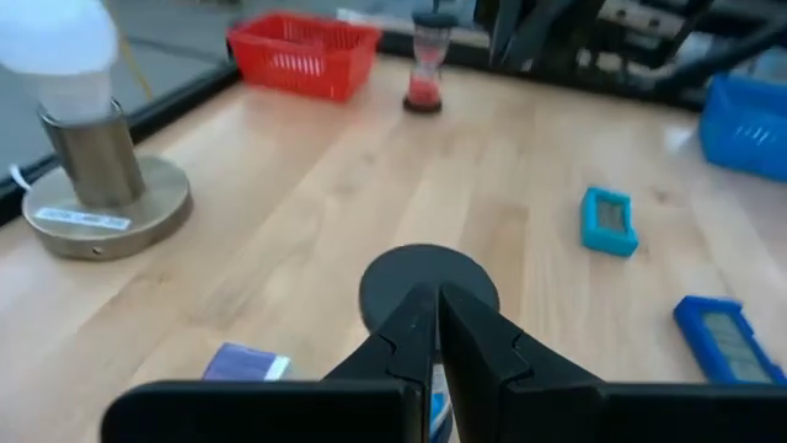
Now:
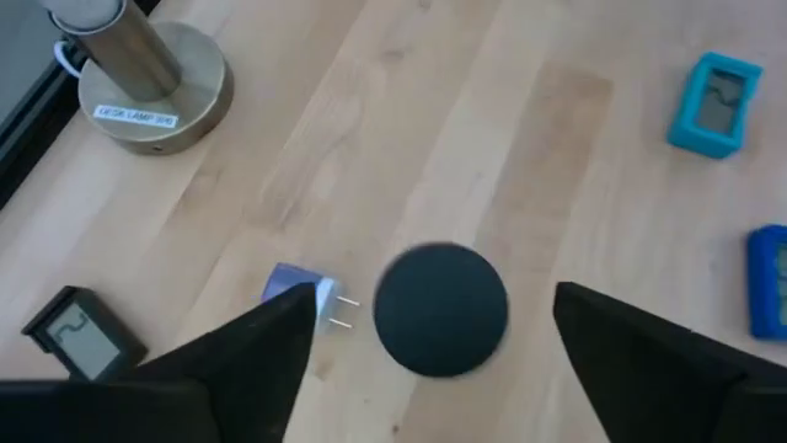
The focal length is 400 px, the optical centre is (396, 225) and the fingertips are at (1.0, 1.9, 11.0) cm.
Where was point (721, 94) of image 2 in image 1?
[608, 213]
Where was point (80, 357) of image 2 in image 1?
out of view
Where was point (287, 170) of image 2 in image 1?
[238, 273]
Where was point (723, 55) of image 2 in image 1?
[602, 189]
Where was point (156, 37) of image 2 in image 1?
[131, 151]
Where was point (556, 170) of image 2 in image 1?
[498, 269]
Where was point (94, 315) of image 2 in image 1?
out of view
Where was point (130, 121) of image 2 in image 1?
[76, 222]
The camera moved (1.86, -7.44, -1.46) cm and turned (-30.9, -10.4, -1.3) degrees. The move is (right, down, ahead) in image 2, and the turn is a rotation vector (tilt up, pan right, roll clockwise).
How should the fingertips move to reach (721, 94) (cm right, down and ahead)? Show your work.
Same point in image 1: (608, 213)
Lens distortion: small
Without the rotation = (608, 213) rotated by (30.9, 10.4, 1.3) degrees = (774, -44)
Disparity in y = -44 - 94 = -138 px
Pixels from centre = -44 - 225 = -269 px
Depth = (focal length * move down - pixels from centre * move ahead) / disparity = (400 * (-7.44) - (-269) * (-1.46)) / (-138) = (-2976 - 392.74) / (-138) = -3368.74 / (-138) = 24.4 cm
Right of the camera: about 20.1 cm
Down from the camera: about -8.1 cm
Offset = (right, down, depth) - fingertips = (20.1, -8.1, 24.4) - (1.0, 1.9, 11.0) = (19.1, -10.0, 13.4) cm
Between the fingers? no
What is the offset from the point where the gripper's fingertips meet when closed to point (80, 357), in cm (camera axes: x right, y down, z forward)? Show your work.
Same point in image 1: out of view, so can't triangulate
Depth by eye: about 22.2 cm
Right of the camera: about -17.8 cm
Down from the camera: about 7.4 cm
Offset = (right, down, depth) - fingertips = (-17.8, 7.4, 22.2) - (1.0, 1.9, 11.0) = (-18.8, 5.5, 11.2) cm
Between the fingers? no
